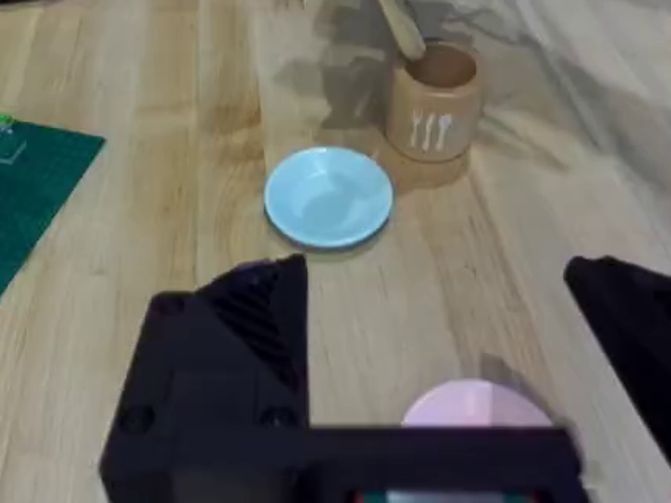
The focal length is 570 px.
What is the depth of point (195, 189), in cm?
37.1
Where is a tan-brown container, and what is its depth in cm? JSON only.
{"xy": [447, 119], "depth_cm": 34.9}
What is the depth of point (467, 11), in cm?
48.0
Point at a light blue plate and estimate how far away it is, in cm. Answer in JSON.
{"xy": [330, 189], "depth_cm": 36.4}
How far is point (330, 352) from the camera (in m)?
0.302
